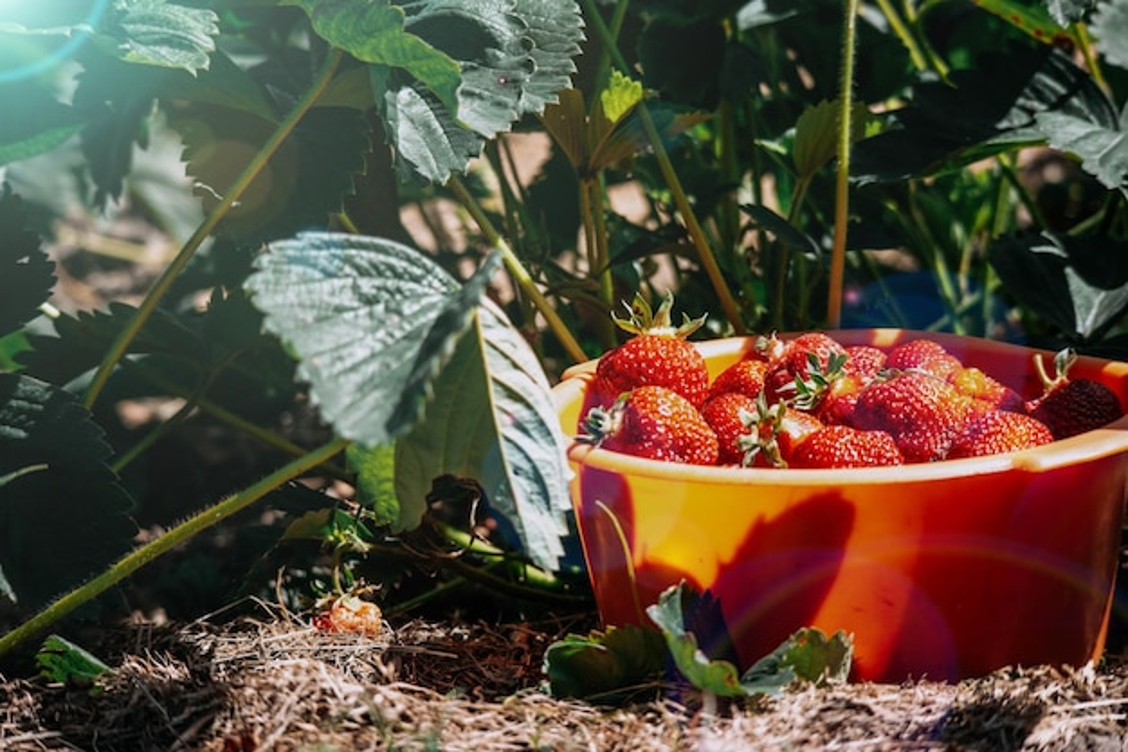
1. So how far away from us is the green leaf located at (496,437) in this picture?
Looks like 635mm.
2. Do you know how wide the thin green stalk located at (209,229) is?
Around 4mm across.
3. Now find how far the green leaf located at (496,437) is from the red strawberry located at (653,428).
The distance is about 70mm.
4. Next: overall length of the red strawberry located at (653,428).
Looks like 40mm.
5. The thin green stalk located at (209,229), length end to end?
I'd say 140mm.
